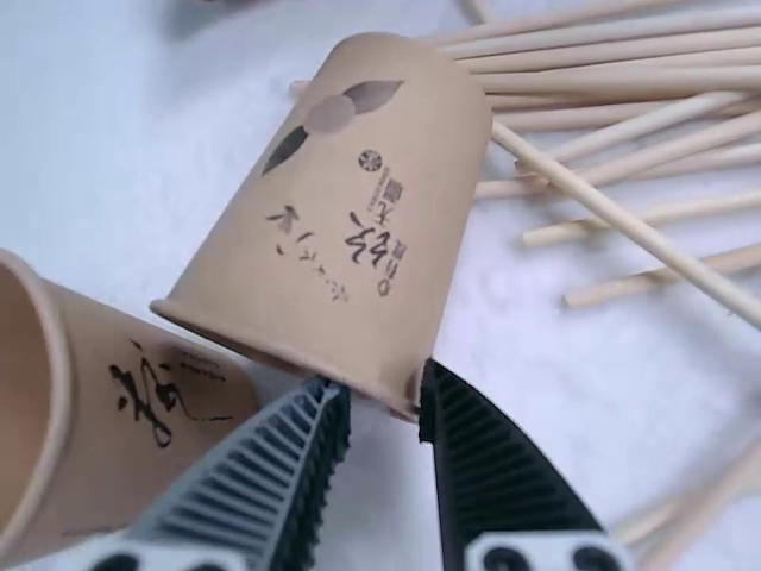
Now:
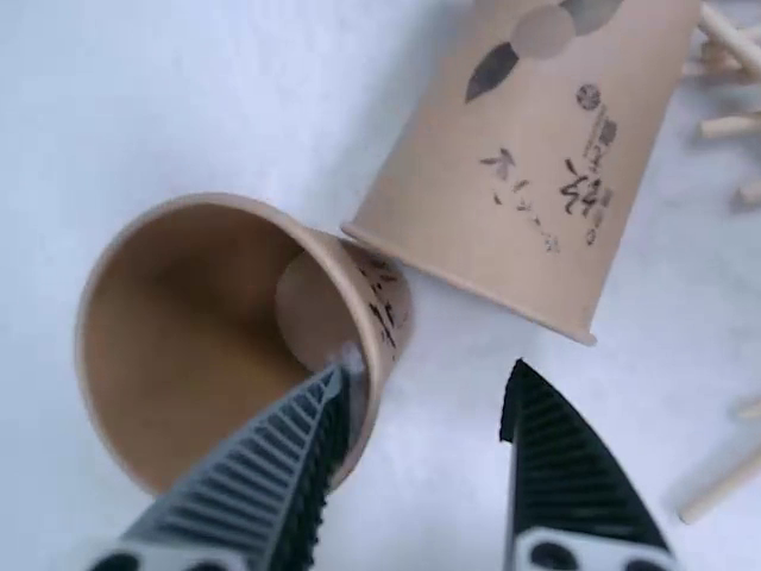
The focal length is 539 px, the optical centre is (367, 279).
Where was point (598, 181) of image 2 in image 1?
[387, 234]
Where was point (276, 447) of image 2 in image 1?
on the gripper
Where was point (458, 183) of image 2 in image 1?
[247, 239]
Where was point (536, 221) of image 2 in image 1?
[321, 270]
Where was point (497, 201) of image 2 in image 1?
[280, 252]
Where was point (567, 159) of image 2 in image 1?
[351, 213]
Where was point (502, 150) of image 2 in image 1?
[286, 207]
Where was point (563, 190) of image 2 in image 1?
[348, 241]
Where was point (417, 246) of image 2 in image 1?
[203, 300]
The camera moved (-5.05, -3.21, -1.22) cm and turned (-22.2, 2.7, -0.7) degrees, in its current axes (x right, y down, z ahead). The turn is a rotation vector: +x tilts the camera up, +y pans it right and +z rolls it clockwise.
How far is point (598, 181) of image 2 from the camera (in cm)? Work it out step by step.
Match in image 1: (387, 234)
Lens distortion: small
With the camera's turn undone = (387, 234) rotated by (22.2, -2.7, 0.7) degrees = (364, 5)
Disparity in x = 364 - 598 = -234 px
Pixels from centre = 364 - 367 = -3 px
Depth = (focal length * move right - pixels from centre * move ahead) / disparity = (539 * (-5.05) - (-3) * (-1.22)) / (-234) = (-2721.95 - 3.66) / (-234) = -2725.61 / (-234) = 11.6 cm
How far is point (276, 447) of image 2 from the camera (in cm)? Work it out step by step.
Match in image 1: it moves with the camera, so can't triangulate
Estimated depth ≈ 10.2 cm
